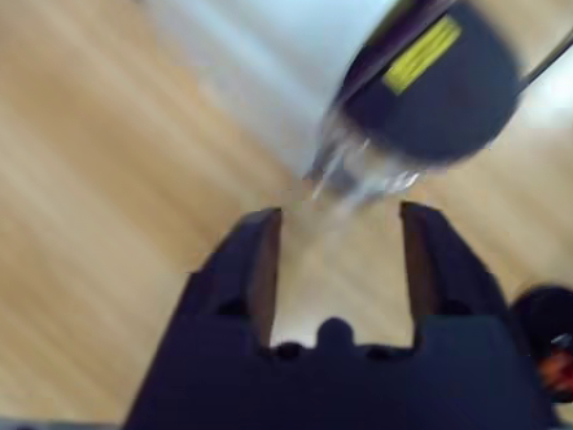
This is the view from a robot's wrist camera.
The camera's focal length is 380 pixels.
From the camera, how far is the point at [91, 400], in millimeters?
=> approximately 315 mm
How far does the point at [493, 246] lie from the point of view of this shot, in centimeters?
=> approximately 35.1 cm
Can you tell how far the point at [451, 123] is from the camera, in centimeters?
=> approximately 19.1 cm
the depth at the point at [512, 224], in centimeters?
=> approximately 35.6 cm
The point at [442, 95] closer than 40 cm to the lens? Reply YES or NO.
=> YES
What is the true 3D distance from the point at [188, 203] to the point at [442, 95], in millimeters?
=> approximately 230 mm
